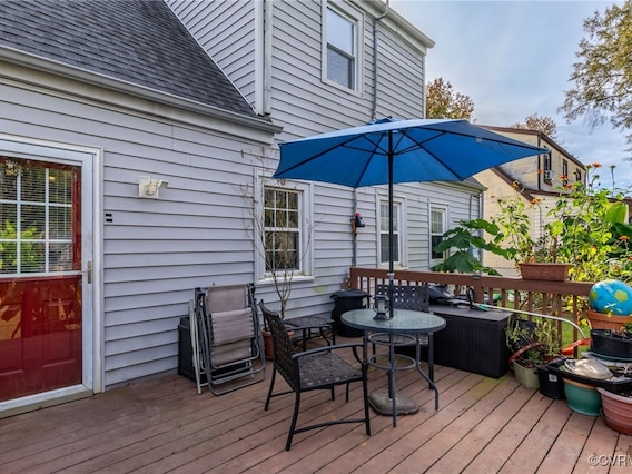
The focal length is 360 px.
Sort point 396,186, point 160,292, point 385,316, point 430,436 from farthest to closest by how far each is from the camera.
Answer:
point 396,186 → point 160,292 → point 385,316 → point 430,436

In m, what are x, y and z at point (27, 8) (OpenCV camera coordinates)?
(-2.81, -2.23, 3.41)

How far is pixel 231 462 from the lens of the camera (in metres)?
2.20

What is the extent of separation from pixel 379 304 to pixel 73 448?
2392mm

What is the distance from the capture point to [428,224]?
27.1 ft

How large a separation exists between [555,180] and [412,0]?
13.5m

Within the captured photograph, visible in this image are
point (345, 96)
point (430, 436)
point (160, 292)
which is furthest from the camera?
point (345, 96)

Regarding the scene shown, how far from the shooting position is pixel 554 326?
3.68m

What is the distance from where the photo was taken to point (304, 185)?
5255 mm

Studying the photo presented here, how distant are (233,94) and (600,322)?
15.4 ft

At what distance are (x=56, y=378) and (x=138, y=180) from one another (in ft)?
6.19

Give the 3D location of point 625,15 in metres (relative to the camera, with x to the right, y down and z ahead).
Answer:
(9.25, -6.65, 11.21)

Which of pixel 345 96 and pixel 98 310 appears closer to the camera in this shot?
pixel 98 310

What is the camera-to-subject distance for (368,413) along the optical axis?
2.67m

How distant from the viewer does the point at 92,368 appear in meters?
3.15

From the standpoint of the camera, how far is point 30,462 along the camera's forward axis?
2.15 metres

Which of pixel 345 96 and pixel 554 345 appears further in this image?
pixel 345 96

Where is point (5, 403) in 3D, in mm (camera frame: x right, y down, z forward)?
(-2415, 1290, 2710)

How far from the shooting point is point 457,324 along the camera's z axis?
3.88 metres

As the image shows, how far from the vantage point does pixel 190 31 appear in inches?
224

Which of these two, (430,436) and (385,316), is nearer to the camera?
(430,436)

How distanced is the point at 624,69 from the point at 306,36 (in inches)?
463

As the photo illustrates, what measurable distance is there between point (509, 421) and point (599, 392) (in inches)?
27.7
